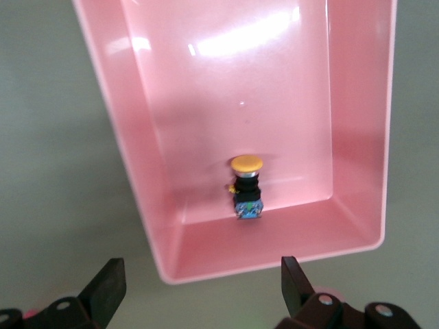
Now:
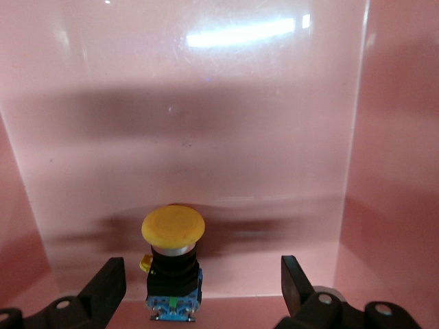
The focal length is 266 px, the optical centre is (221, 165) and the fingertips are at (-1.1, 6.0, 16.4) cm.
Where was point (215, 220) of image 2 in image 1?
[266, 161]
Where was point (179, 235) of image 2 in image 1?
[251, 165]
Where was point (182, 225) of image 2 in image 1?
[252, 161]
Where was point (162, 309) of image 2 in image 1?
[243, 212]
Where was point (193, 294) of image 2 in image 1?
[259, 200]
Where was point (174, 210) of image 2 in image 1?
[245, 157]
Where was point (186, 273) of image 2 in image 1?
[254, 188]
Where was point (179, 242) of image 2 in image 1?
[251, 168]
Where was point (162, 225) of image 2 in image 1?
[241, 162]
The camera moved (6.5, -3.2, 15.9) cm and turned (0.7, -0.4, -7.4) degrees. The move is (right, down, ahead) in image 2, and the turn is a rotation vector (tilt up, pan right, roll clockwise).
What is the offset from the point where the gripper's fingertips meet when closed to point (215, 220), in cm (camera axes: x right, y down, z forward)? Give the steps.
Same point in image 1: (266, 161)
Lens distortion: small
Without the rotation = (266, 161) rotated by (-0.7, 0.4, 7.4) degrees = (268, 170)
Disparity in x = 268 - 215 = 53 px
Pixels from centre = 268 - 221 = 47 px
Depth = (focal length * move right - pixels from centre * move ahead) / disparity = (266 * 6.5 - 47 * 15.9) / 53 = (1729 - 747.3) / 53 = 981.7 / 53 = 18.5 cm
Right of the camera = (x - centre x) * depth / focal length = (215 - 221) * 18.5 / 266 = -0.4 cm
Down from the camera = (y - centre y) * depth / focal length = (220 - 165) * 18.5 / 266 = 3.8 cm
Offset = (right, down, depth) - fingertips = (-0.4, 3.8, 18.5) - (-1.1, 6.0, 16.4) = (0.7, -2.2, 2.1) cm
Between the fingers? no
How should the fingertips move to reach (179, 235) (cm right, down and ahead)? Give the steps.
Same point in image 1: (251, 165)
Lens distortion: small
Without the rotation = (251, 165) rotated by (-0.7, 0.4, 7.4) degrees = (252, 172)
Disparity in x = 252 - 179 = 73 px
Pixels from centre = 252 - 221 = 31 px
Depth = (focal length * move right - pixels from centre * move ahead) / disparity = (266 * 6.5 - 31 * 15.9) / 73 = (1729 - 492.9) / 73 = 1236.1 / 73 = 16.9 cm
Right of the camera = (x - centre x) * depth / focal length = (179 - 221) * 16.9 / 266 = -2.7 cm
Down from the camera = (y - centre y) * depth / focal length = (235 - 165) * 16.9 / 266 = 4.4 cm
Offset = (right, down, depth) - fingertips = (-2.7, 4.4, 16.9) - (-1.1, 6.0, 16.4) = (-1.6, -1.6, 0.5) cm
Between the fingers? maybe
